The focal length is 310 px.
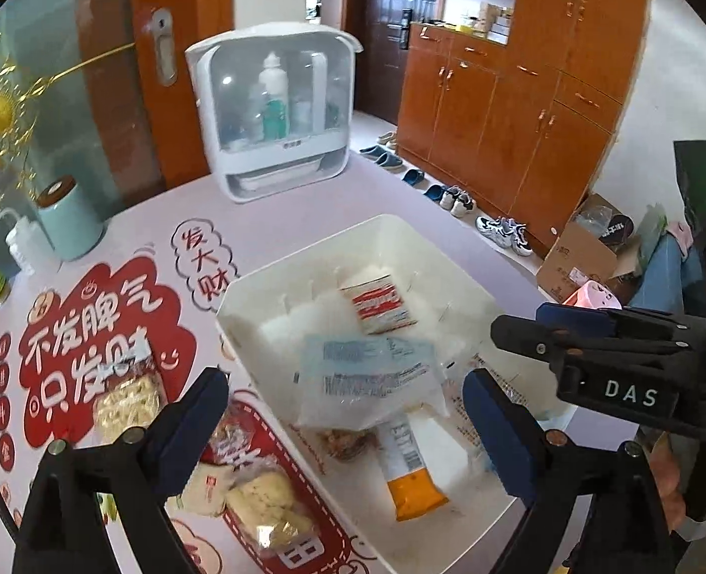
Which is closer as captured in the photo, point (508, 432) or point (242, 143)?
point (508, 432)

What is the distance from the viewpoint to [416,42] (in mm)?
1485

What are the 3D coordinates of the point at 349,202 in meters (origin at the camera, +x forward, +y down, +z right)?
(0.524, -0.146, -0.005)

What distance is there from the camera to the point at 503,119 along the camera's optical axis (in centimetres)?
137.4

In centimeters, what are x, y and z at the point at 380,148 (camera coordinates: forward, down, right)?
(212.6, -102.2, 21.3)

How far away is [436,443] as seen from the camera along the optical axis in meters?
0.28

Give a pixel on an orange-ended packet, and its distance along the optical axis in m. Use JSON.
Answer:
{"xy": [408, 475], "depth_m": 0.244}

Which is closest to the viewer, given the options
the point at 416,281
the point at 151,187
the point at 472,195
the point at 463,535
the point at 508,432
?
the point at 508,432

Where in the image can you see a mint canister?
(66,220)

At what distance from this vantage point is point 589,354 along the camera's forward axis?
0.280 ft

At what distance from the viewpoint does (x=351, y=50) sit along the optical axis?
15.36 inches

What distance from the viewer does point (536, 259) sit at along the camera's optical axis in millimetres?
1564

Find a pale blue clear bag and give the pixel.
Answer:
[369,379]

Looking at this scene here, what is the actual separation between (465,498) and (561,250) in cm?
141.7

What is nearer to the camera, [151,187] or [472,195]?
[151,187]

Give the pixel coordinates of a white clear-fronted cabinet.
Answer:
(273, 112)

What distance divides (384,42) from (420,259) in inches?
112.42

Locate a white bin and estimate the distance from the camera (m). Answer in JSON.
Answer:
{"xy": [293, 260], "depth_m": 0.317}

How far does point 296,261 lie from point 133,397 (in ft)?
0.77

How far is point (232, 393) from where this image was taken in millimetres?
299

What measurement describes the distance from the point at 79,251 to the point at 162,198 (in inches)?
7.84

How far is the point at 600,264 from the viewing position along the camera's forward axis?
3.582 ft

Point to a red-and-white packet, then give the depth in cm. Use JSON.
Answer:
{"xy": [378, 303], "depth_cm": 38.5}
